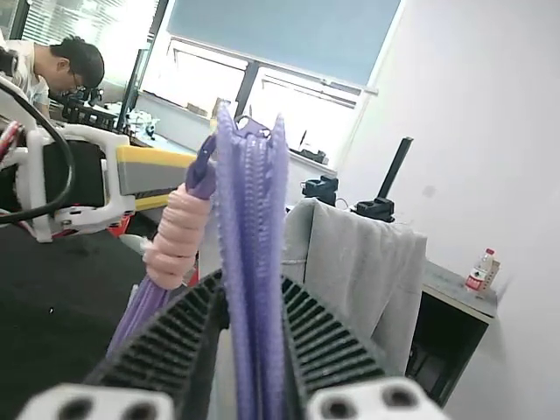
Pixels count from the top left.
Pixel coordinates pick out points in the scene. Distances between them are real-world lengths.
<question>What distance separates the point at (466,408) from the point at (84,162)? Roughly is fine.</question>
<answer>1.8 m</answer>
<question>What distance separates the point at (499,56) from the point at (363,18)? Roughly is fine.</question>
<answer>0.8 m</answer>
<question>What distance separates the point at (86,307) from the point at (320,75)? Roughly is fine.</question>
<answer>2.0 m</answer>
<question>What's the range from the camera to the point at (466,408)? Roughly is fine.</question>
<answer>1.5 m</answer>
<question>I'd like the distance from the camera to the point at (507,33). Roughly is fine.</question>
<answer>1.7 m</answer>
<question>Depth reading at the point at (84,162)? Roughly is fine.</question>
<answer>0.2 m</answer>
